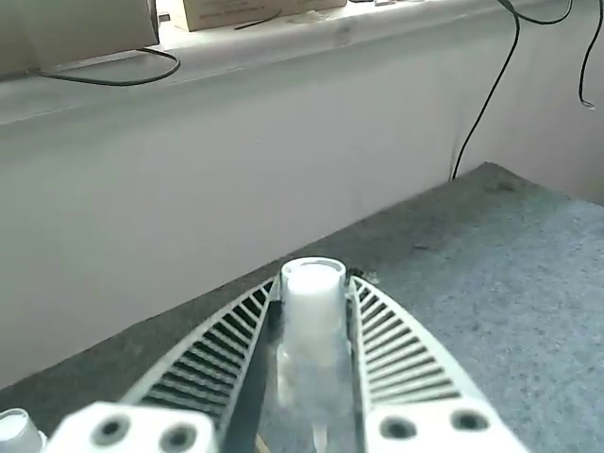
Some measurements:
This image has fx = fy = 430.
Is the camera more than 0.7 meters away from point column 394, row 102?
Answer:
no
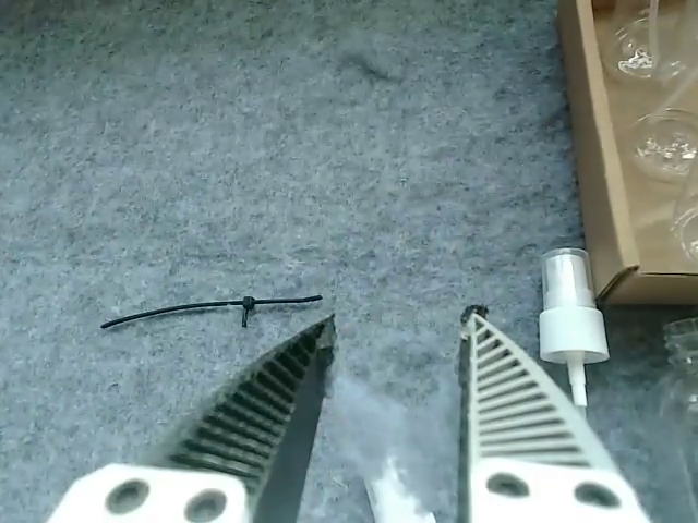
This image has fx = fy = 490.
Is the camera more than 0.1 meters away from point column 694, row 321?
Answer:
yes
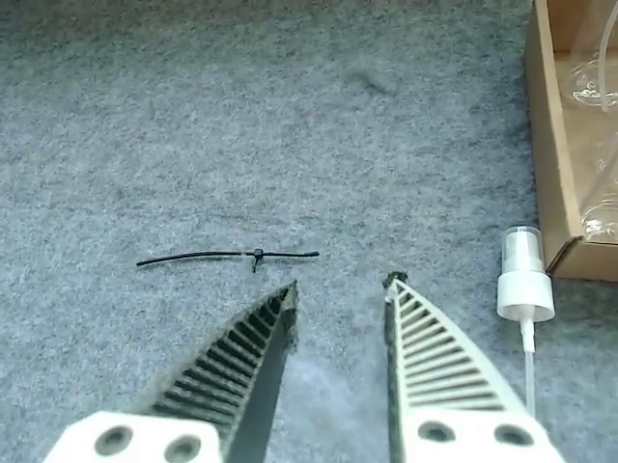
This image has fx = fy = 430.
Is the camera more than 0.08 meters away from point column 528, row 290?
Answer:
yes
